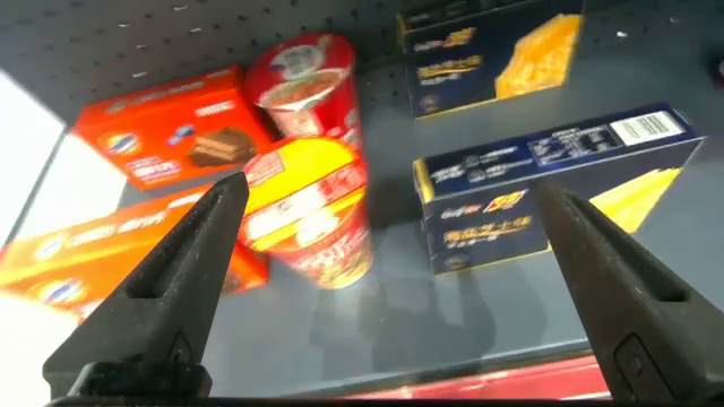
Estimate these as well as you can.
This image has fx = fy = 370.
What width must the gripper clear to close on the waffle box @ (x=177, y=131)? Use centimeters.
11 centimeters
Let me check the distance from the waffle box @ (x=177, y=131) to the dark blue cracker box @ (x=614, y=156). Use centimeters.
38 centimeters
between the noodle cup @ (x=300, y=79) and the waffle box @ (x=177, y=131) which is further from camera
the waffle box
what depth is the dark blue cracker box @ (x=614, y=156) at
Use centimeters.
22 centimeters
